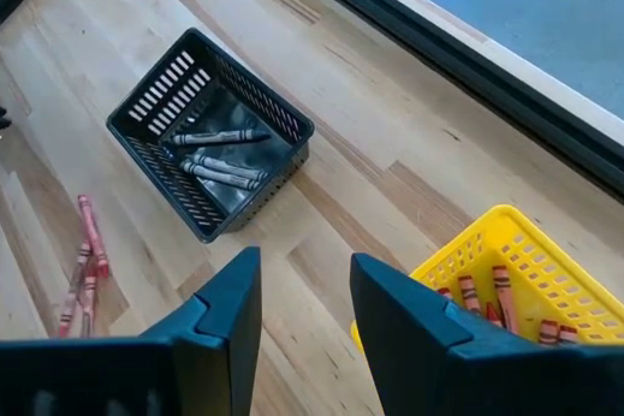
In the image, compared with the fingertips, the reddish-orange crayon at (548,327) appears lower.
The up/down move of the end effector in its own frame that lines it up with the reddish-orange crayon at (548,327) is 9.6 cm down.
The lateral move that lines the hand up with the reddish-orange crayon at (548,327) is 14.9 cm to the right.
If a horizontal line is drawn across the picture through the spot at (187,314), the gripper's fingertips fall above it.
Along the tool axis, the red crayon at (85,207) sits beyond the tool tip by 26.2 cm.
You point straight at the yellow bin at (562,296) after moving 14.9 cm to the right and 7.2 cm down.
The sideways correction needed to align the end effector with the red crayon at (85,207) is 20.3 cm to the left.
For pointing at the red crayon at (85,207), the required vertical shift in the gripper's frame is down.
